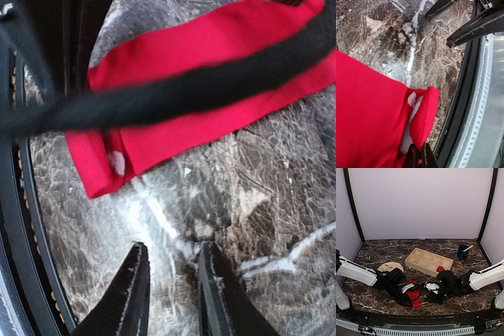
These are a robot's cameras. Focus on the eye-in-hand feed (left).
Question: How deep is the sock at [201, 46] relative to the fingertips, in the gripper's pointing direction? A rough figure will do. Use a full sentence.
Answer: Depth-wise, along the approach, the sock at [201, 46] lies in front of the fingers by 10 centimetres.

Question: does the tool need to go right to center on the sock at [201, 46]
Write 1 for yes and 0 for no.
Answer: 1

